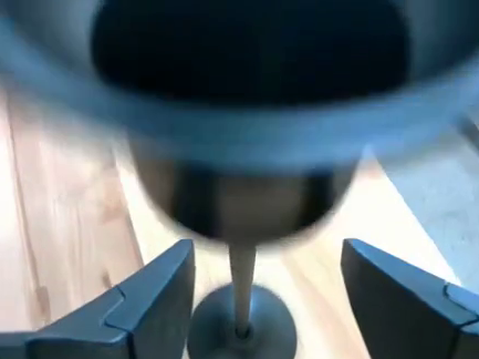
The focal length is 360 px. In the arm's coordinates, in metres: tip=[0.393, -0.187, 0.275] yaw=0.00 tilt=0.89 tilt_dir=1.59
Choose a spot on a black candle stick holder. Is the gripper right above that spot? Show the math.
Black candle stick holder: at (243, 331)
Where the gripper would land: (264, 332)
Gap right in the image ≈ -0.012 m
Gap up in the image ≈ -0.002 m
Image right, in the arm's axes = (cos(yaw), sin(yaw)) = (cos(0.00), sin(0.00)) = (1.000, 0.000)
Image up, in the arm's axes = (-sin(yaw), cos(yaw)) = (0.000, 1.000)
Move = gap right × image right + gap up × image up = -0.012 × (1.000, 0.000) + (-0.002) × (0.000, 1.000) = (-0.012, -0.002) m
New position = tip + move = (0.393, -0.187) + (-0.012, -0.002) = (0.381, -0.189) m
Length of the move = √((-0.012)² + (-0.002)²) = 0.012 m
Lined up (within 0.02 m)? 0.012 < 0.02, so yes
